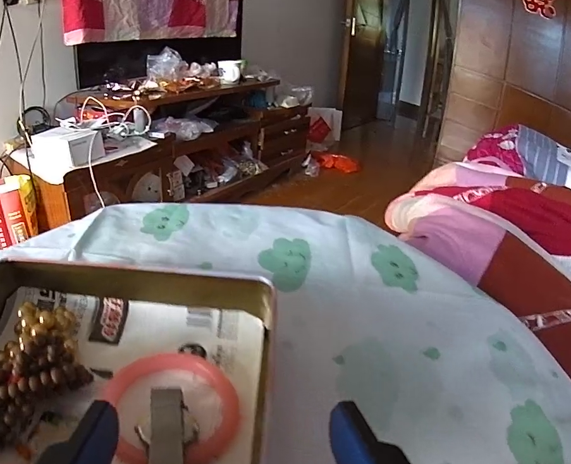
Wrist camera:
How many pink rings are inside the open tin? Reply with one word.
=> One
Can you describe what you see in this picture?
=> I see an open tin holding brown beads and a pink ring on a pale cloth with green flower shapes, with a cluttered wooden cabinet and colourful bedding in the room behind it.
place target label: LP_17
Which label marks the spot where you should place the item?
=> The item should go at the spot labelled LP_17.
Where along the depth axis is pixel [2, 339], counting from the camera?
=> 0.206 metres
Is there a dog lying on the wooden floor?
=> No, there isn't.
